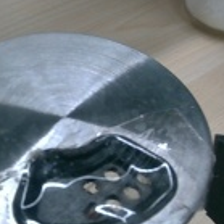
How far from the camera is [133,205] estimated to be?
8.3 cm

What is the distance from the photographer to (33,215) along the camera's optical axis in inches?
2.90

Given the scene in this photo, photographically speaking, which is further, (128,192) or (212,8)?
(212,8)

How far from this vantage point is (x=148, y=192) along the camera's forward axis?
87 mm

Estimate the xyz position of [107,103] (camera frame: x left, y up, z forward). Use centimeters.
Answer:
(0.2, 0.2, 10.0)

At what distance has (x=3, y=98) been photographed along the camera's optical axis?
79 mm

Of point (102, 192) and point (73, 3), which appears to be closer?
point (102, 192)

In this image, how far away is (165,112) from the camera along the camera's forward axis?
0.099 metres

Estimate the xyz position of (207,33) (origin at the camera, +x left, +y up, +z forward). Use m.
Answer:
(-0.081, 0.069, 0.333)

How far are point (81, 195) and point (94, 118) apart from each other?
0.076 feet

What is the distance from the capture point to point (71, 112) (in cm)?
9.6

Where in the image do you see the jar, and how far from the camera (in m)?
(65, 166), 0.086 m

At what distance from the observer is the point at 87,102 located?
0.324 feet

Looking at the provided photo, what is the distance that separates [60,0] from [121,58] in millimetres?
262

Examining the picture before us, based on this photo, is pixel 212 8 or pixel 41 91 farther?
pixel 212 8

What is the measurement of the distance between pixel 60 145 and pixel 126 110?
0.86 inches

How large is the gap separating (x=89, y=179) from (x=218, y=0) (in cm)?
24.1

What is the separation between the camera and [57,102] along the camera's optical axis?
9.7 centimetres
